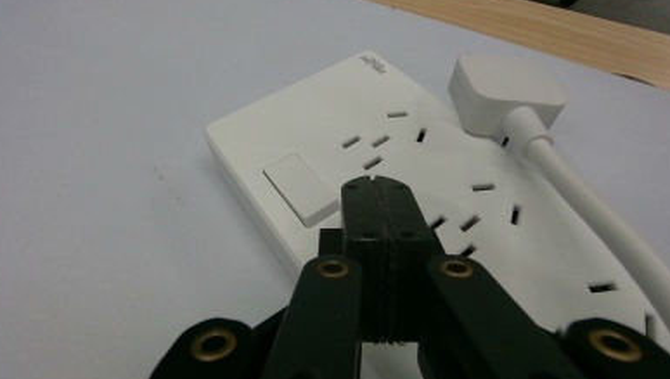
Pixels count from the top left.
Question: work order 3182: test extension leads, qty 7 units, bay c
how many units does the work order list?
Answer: 7 units

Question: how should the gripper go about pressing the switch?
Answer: keep the jaws closed and push down gently on one end of the rocker.

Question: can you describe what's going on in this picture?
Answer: a black gripper with its jaws closed is hovering over a white power strip on a pale surface. the strip has a rocker switch and a bunch of socket slots, and a white plug with a thick cable sits on its far side. there's a light wood strip in the top right corner.

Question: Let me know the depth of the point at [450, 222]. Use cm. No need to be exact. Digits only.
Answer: 12

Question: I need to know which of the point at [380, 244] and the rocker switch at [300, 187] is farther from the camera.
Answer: rocker switch at [300, 187]

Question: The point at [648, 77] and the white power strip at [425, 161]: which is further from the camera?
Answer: point at [648, 77]

